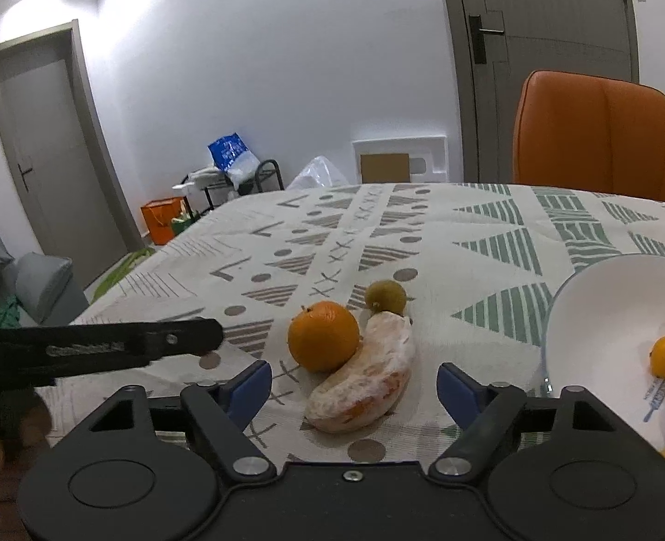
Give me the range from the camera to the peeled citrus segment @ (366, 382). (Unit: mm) Around 168 mm
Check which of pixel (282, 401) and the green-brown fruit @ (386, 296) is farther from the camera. The green-brown fruit @ (386, 296)
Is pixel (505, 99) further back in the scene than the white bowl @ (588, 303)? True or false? True
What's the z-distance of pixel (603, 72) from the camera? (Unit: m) Around 0.962 m
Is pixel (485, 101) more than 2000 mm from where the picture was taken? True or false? False
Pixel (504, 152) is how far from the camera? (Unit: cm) Around 138.4 cm
